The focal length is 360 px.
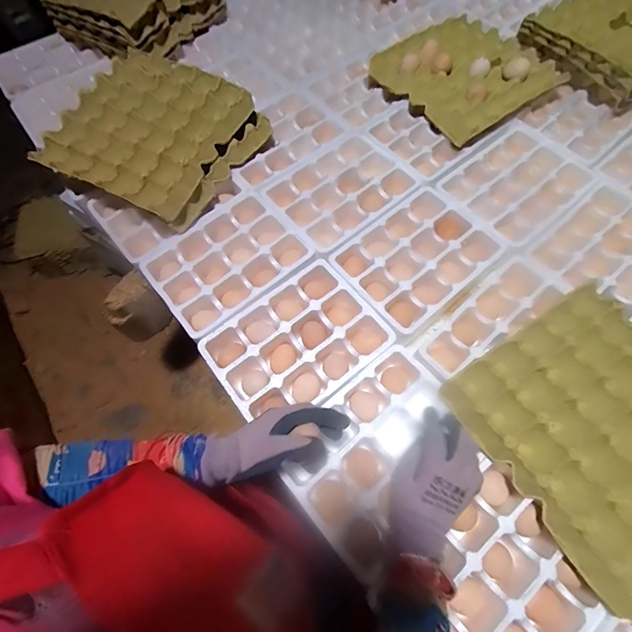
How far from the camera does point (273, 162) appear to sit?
2.321 ft

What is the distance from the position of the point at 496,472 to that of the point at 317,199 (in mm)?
517

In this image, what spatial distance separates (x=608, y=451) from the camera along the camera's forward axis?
418 mm

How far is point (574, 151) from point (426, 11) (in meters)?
0.549

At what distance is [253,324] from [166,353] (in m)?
0.964

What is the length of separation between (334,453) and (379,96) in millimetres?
733

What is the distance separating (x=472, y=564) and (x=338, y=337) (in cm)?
31.5

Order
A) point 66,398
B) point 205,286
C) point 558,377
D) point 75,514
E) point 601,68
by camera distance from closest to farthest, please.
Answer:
point 75,514 → point 558,377 → point 205,286 → point 601,68 → point 66,398

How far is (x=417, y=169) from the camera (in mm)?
702

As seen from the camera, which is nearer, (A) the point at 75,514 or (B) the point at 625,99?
(A) the point at 75,514

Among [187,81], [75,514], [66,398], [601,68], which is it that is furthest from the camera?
[66,398]

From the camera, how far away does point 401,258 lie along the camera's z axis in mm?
603

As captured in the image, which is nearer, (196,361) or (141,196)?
(141,196)

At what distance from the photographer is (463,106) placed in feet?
2.214

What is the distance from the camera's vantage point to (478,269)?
0.576 m

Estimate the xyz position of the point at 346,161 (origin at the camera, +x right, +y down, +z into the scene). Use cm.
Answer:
(5.9, -29.4, 68.6)

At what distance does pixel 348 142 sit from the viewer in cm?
70.7

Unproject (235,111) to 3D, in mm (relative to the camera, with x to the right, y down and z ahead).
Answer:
(-142, -362, 639)

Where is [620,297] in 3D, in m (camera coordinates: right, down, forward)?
(0.464, -0.028, 0.549)

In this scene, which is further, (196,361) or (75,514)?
(196,361)

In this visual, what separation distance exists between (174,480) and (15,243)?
1843mm

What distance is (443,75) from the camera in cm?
70.9

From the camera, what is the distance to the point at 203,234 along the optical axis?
62.0 cm
